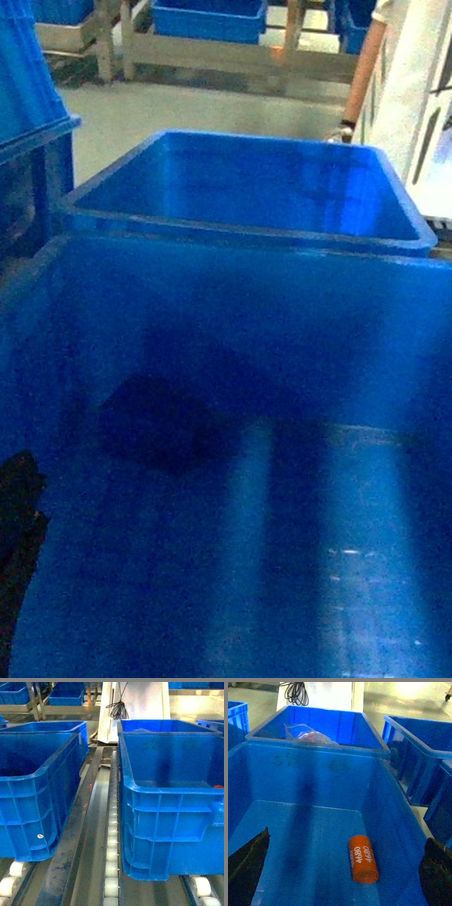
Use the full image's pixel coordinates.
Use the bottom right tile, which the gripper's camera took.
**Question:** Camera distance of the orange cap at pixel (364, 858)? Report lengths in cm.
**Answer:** About 33.1 centimetres

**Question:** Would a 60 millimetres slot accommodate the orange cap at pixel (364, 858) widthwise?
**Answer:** Yes

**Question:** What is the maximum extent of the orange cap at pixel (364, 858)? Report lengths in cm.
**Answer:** About 8.8 centimetres

